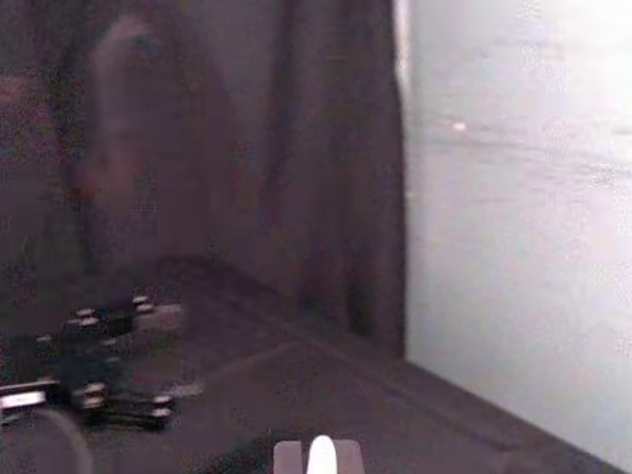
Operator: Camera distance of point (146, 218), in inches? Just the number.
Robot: 34.0
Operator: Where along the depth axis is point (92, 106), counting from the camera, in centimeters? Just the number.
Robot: 77.6
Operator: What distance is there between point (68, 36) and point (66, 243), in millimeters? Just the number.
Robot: 277
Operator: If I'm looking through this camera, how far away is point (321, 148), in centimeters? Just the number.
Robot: 90.0
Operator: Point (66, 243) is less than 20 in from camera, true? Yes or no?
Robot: no
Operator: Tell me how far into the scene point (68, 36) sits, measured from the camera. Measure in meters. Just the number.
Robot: 0.733
